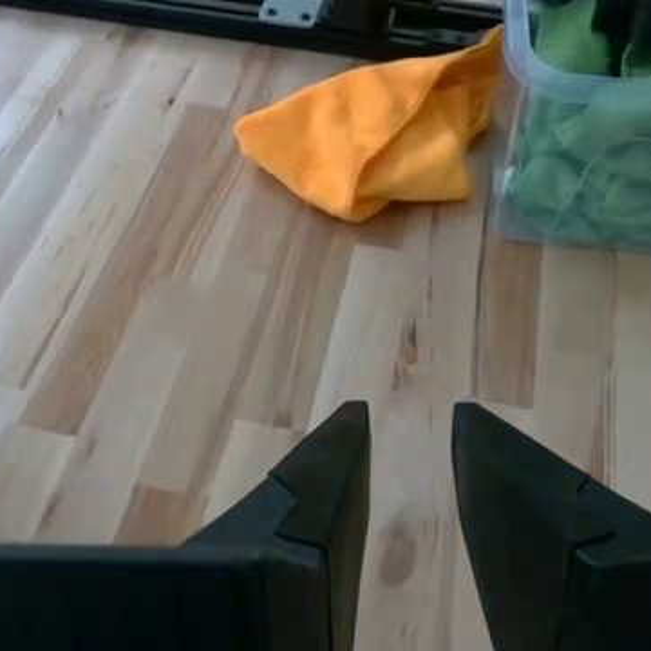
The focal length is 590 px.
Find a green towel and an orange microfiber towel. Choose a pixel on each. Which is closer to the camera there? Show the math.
Green towel: at (635, 178), depth ≈ 36.2 cm
Orange microfiber towel: at (362, 141), depth ≈ 41.5 cm
Depths: 36.2 < 41.5
Answer: green towel
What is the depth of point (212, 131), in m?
0.47
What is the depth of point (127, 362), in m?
0.37
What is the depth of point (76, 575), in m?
0.04
